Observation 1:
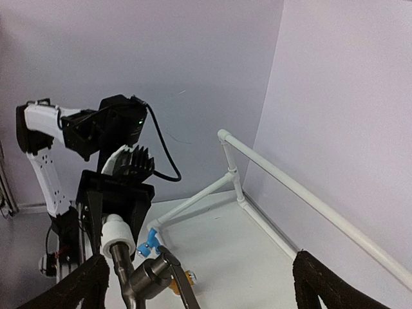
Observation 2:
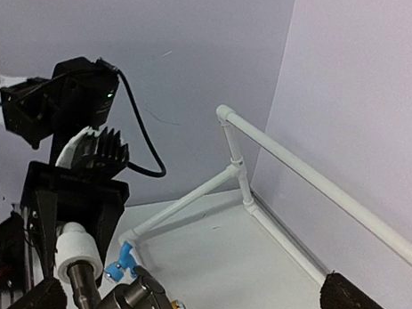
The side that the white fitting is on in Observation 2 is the left.
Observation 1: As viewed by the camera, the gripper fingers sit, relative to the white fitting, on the right.
